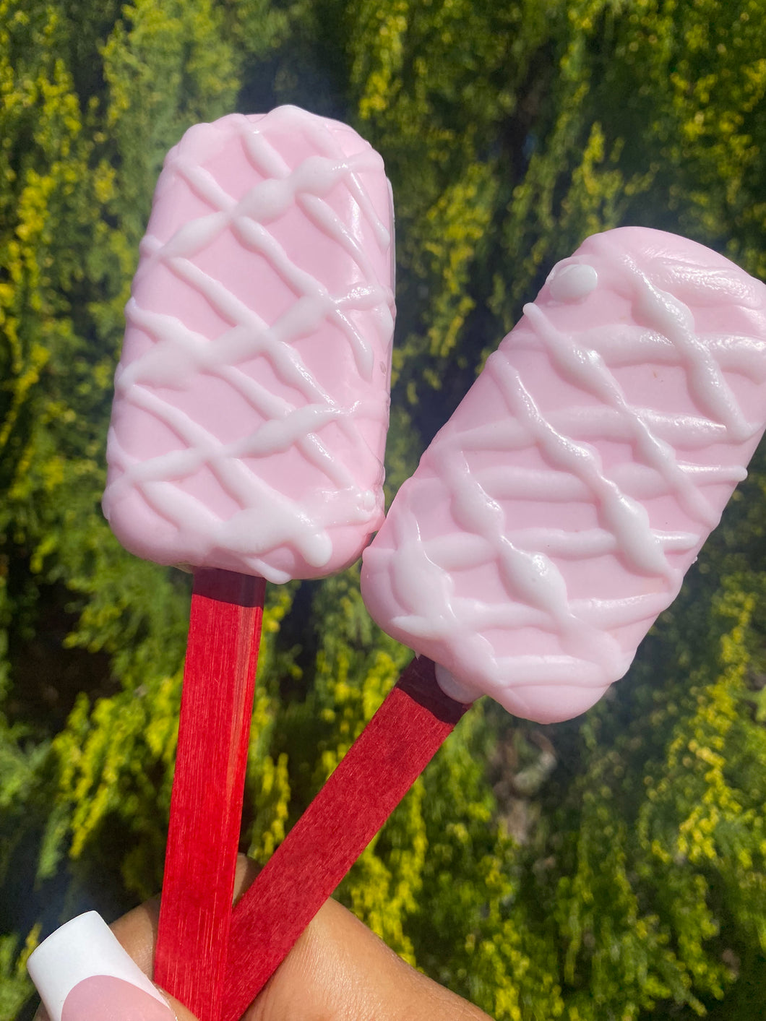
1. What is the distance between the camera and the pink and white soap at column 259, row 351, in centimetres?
Maybe 10.4 centimetres.
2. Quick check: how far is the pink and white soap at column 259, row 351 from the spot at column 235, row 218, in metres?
Around 0.020 metres, point to point.
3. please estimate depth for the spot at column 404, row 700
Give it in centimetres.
I'd estimate 11.1 centimetres.
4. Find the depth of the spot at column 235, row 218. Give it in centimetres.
Close to 10.5 centimetres.
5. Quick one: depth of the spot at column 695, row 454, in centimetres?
Close to 9.7 centimetres.
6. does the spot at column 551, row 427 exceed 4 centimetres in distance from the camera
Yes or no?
Yes.
